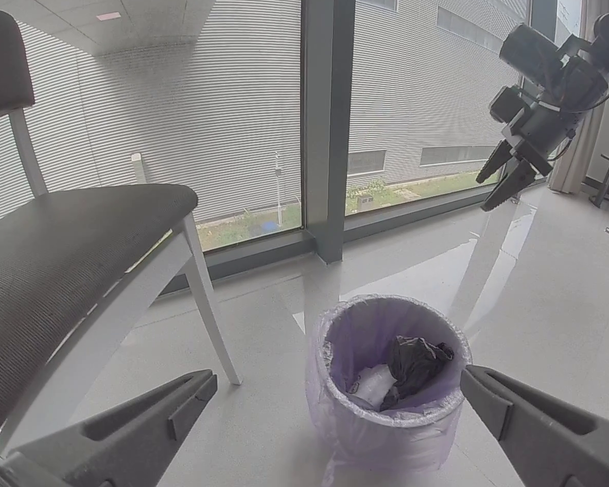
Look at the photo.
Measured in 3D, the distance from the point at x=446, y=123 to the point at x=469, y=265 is 65.9 cm.
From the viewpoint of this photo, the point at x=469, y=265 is 85.4 cm away.
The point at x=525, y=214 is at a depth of 120.9 cm.
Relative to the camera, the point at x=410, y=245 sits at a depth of 98.0 cm.
